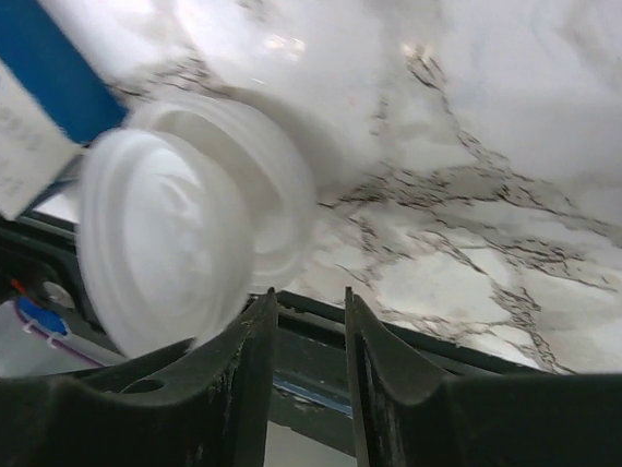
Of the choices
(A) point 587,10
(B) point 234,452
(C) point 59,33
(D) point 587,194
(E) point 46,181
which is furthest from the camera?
(E) point 46,181

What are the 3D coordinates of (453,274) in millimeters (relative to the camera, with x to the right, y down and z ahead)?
(59, 17, 174)

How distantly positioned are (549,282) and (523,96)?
0.235 ft

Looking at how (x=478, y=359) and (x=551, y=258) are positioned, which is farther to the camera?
(x=478, y=359)

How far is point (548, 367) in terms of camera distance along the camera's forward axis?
0.181m

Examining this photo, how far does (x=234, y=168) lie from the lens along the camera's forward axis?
173 millimetres

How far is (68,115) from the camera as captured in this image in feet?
0.601

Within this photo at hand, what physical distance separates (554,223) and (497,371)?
3.59 inches

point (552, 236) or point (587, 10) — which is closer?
point (587, 10)

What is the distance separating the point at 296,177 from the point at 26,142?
5.09 inches

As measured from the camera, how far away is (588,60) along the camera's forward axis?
4.39 inches

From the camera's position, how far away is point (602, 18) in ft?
0.345

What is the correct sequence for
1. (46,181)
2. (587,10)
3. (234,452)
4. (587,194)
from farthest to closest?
(46,181), (587,194), (587,10), (234,452)

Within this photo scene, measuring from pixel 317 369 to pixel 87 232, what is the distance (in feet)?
0.509

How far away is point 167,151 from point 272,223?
0.163ft

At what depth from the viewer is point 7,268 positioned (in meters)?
0.384

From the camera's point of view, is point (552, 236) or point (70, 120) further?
point (70, 120)

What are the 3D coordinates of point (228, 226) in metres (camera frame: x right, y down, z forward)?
(-0.031, -0.003, 0.165)

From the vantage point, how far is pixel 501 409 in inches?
1.22

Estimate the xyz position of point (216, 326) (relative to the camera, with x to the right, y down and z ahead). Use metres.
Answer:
(-0.037, 0.037, 0.168)

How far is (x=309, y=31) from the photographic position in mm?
142

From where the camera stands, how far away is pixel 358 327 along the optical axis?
107 mm

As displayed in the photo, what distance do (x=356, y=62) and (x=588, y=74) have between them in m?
0.068
